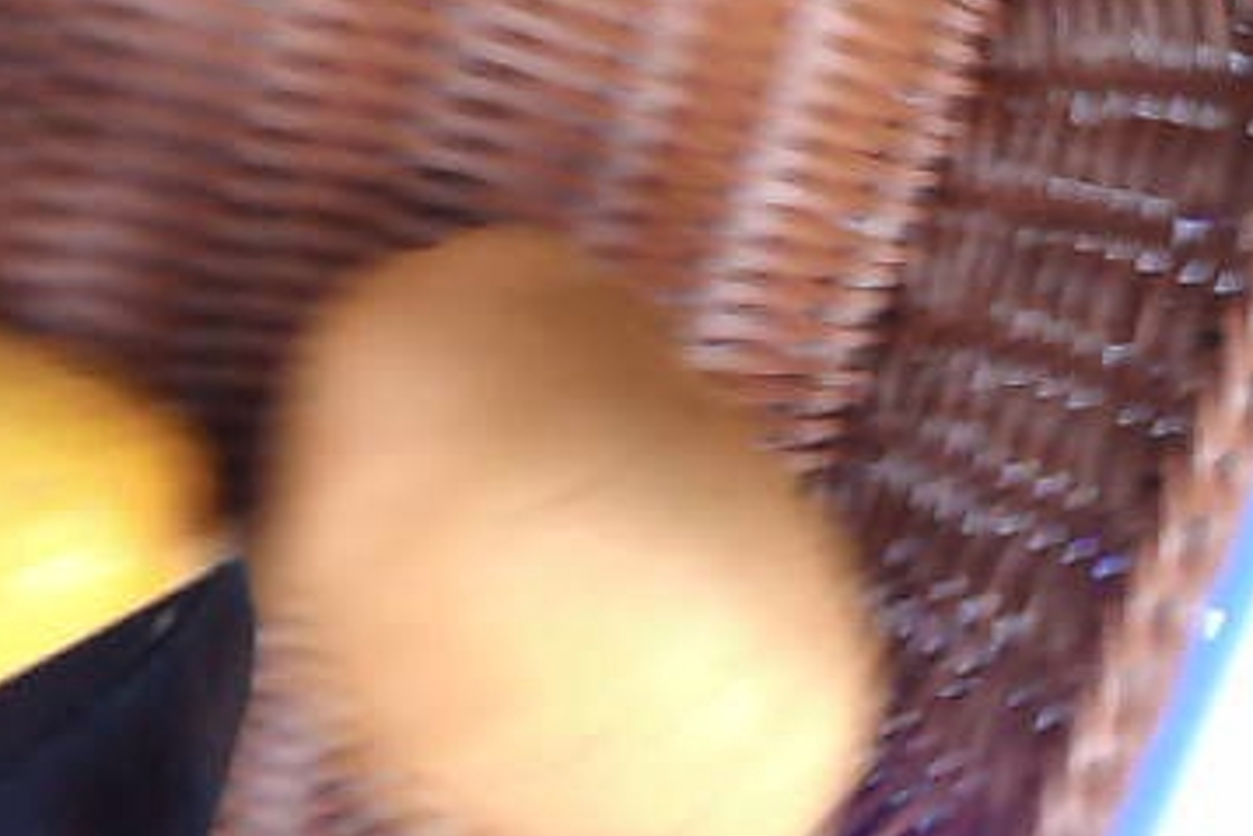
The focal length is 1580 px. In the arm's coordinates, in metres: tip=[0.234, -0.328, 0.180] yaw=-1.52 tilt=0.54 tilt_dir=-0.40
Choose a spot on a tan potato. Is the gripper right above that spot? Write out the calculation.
Tan potato: pixel (561, 568)
Going straight down, the gripper lands at: (644, 569)
Gap right in the picture ≈ -0.011 m
Gap up in the picture ≈ 0.000 m
Picture right, in the arm's axes = (cos(yaw), sin(yaw)) = (cos(-1.52), sin(-1.52)) = (0.051, -0.999)
Picture up, in the arm's axes = (-sin(yaw), cos(yaw)) = (0.999, 0.051)
Move = gap right * picture right + gap up * picture up = -0.011 * (0.051, -0.999) + 0.000 * (0.999, 0.051) = (-0.001, 0.011) m
New position = tip + move = (0.234, -0.328) + (-0.001, 0.011) = (0.233, -0.317) m
Distance to move = sqrt((-0.001)^2 + 0.011^2) = 0.011 m
Lined up (within 0.02 m)? 0.011 < 0.02, so yes
